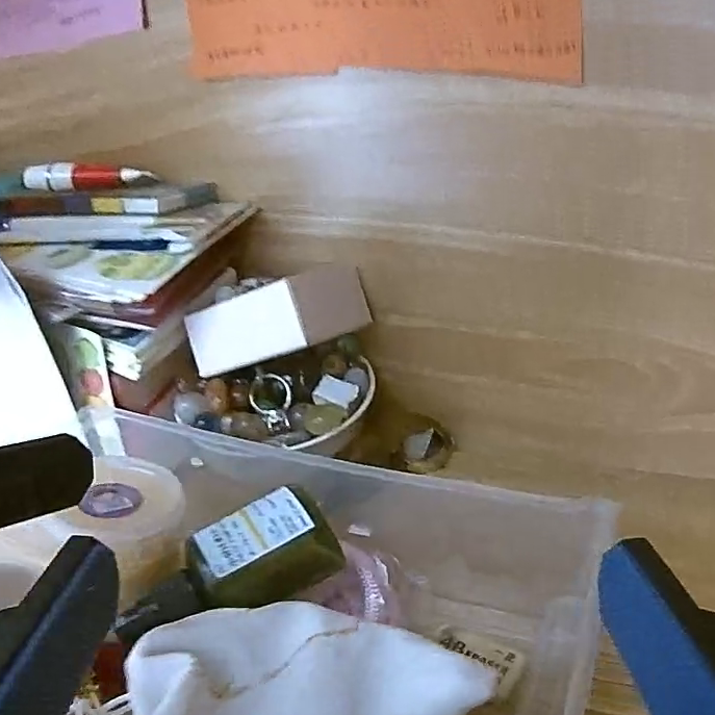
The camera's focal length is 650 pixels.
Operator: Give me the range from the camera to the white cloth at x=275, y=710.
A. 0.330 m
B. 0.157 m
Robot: B.
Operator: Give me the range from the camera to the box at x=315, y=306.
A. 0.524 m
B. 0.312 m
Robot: B.
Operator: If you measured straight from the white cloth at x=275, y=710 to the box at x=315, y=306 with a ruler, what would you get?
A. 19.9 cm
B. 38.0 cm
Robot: A.
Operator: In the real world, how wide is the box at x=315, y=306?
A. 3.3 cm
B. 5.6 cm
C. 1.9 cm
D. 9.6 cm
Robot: A.
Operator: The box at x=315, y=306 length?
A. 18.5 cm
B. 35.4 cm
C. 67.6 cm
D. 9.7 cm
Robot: D.
